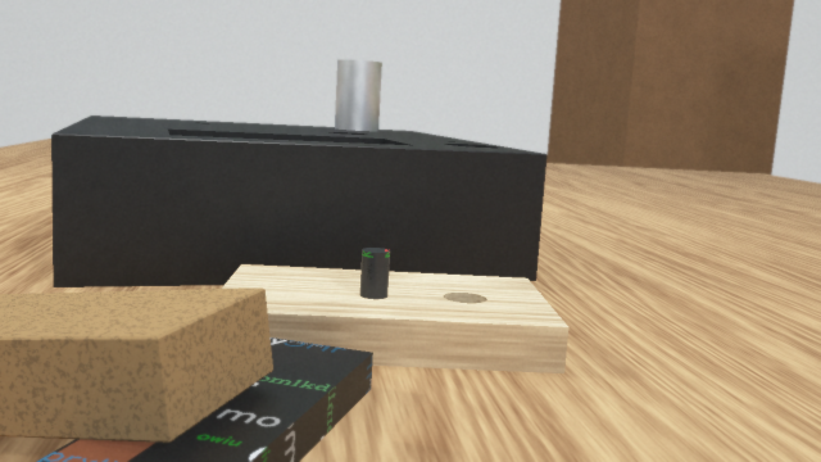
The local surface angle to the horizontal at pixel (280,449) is 90 degrees.
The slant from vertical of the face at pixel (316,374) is 90 degrees.
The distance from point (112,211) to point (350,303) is 11.8 cm.
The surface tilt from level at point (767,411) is 0 degrees.
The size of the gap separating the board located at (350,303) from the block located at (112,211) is 2.9 cm.
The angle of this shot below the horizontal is 9 degrees.
